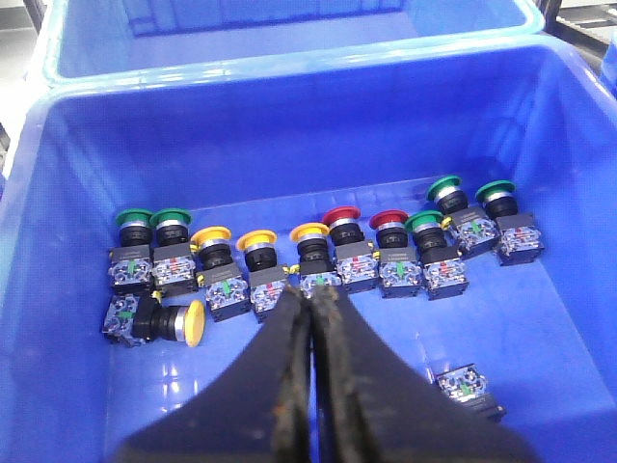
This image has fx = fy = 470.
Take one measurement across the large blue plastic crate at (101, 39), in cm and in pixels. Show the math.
True size ≈ 34.9 cm
Edge pixels: (48, 42), (466, 42)
Size in pixels = 466 - 48 = 418 px
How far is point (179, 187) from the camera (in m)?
0.45
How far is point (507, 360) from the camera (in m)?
0.40
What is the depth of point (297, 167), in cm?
46.0
